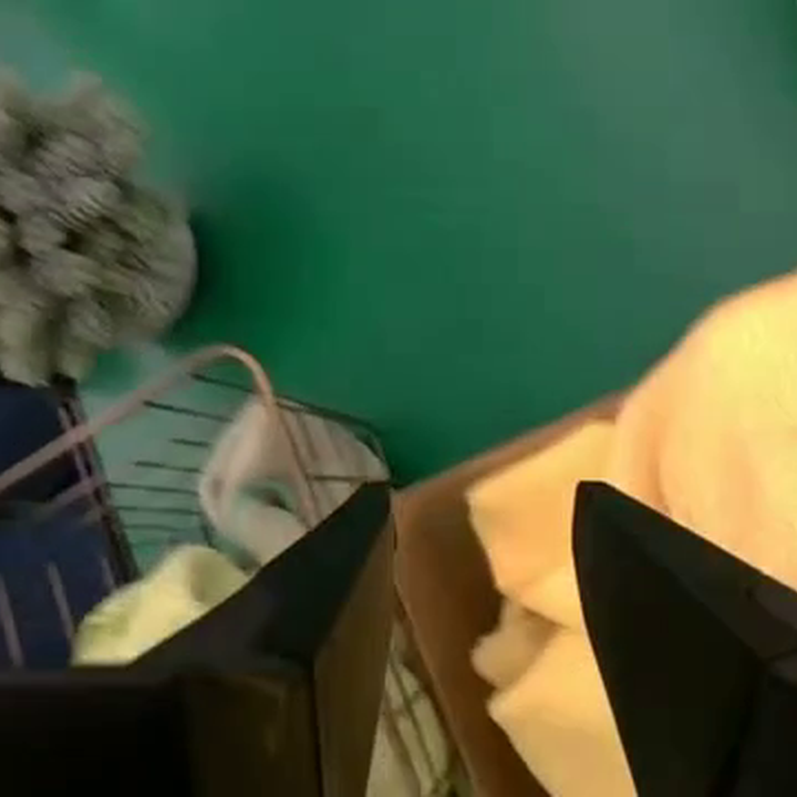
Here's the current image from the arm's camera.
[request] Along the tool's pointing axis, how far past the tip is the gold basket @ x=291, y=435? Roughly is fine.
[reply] 18 cm
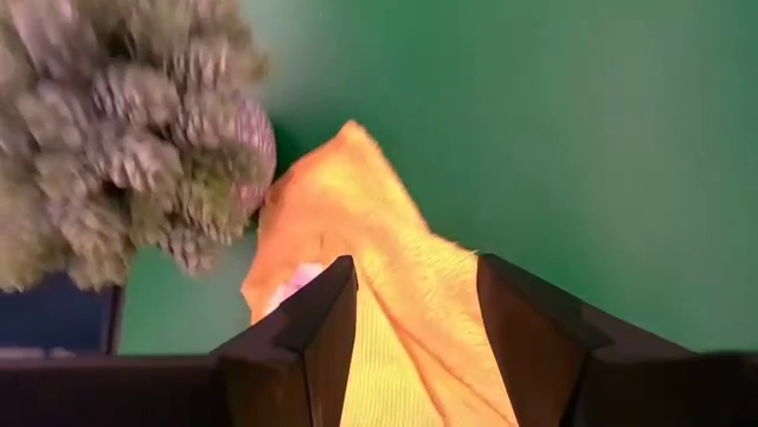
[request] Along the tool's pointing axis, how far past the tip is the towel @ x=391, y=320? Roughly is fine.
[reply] 5 cm
